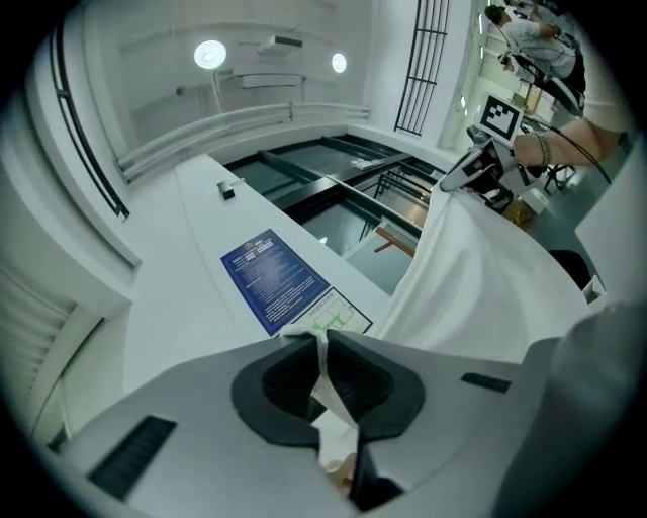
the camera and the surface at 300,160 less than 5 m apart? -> Yep
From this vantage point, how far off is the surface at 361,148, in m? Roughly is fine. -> The surface at 361,148 sits about 2.8 m away.
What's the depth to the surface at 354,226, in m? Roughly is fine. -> The depth is 1.5 m.
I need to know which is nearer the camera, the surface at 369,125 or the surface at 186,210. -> The closer one is the surface at 186,210.
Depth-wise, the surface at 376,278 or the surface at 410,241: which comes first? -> It looks like the surface at 376,278 is nearer.
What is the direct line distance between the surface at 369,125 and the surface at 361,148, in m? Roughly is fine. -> Roughly 1.9 m in a straight line.
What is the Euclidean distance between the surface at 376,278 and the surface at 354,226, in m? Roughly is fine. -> The distance is about 0.6 m.
